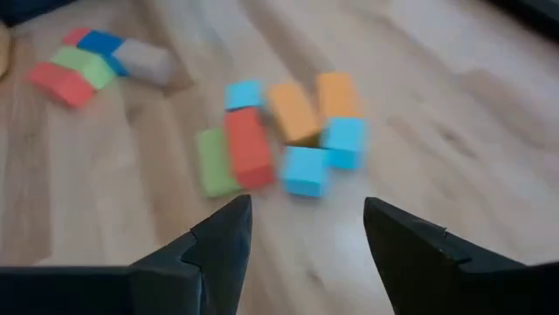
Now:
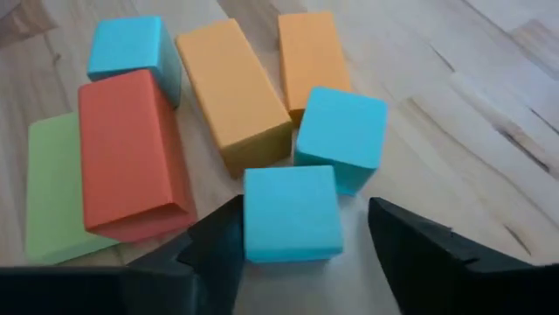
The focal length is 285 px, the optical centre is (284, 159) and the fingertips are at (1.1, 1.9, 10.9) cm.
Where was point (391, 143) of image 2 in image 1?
[377, 140]
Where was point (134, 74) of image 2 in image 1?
[249, 109]
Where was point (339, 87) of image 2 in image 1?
[347, 116]
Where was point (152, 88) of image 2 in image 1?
[257, 115]
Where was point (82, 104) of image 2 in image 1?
[226, 123]
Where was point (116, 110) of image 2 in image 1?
[242, 126]
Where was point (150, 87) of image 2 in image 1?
[256, 115]
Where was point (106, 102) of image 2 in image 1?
[237, 122]
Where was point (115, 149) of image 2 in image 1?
[243, 142]
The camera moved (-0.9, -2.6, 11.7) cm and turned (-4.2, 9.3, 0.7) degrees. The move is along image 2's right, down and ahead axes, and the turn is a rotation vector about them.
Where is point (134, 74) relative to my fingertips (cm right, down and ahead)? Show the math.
Same point in image 1: (249, 109)
Lens distortion: small
Corrected for the turn = (249, 109) rotated by (4.2, -9.3, -0.7) degrees = (199, 86)
Shift in x = 199 - 134 = 65 px
Pixels from centre = 199 - 284 = -85 px
Depth = (focal length · move right - pixels from centre · move ahead) / shift = (285 · (-0.9) - (-85) · 11.7) / 65 = (-256.5 - (-994.5)) / 65 = 738 / 65 = 11.4 cm
Right of the camera = (x - centre x) · depth / focal length = (134 - 284) · 11.4 / 285 = -6.0 cm
Down from the camera = (y - centre y) · depth / focal length = (74 - 159) · 11.4 / 285 = -3.4 cm
Offset = (right, down, depth) - fingertips = (-6.0, -3.4, 11.4) - (1.1, 1.9, 10.9) = (-7.1, -5.3, 0.5) cm
Between the fingers? no
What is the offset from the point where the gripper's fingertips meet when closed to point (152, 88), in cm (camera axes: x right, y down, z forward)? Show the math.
Same point in image 1: (257, 115)
Lens distortion: small
Corrected for the turn = (257, 115) rotated by (4.2, -9.3, -0.7) degrees = (208, 92)
Shift in x = 208 - 152 = 56 px
Pixels from centre = 208 - 284 = -76 px
Depth = (focal length · move right - pixels from centre · move ahead) / shift = (285 · (-0.9) - (-76) · 11.7) / 56 = (-256.5 - (-889.2)) / 56 = 632.7 / 56 = 11.3 cm
Right of the camera = (x - centre x) · depth / focal length = (152 - 284) · 11.3 / 285 = -5.2 cm
Down from the camera = (y - centre y) · depth / focal length = (88 - 159) · 11.3 / 285 = -2.8 cm
Offset = (right, down, depth) - fingertips = (-5.2, -2.8, 11.3) - (1.1, 1.9, 10.9) = (-6.3, -4.7, 0.4) cm
Between the fingers? no
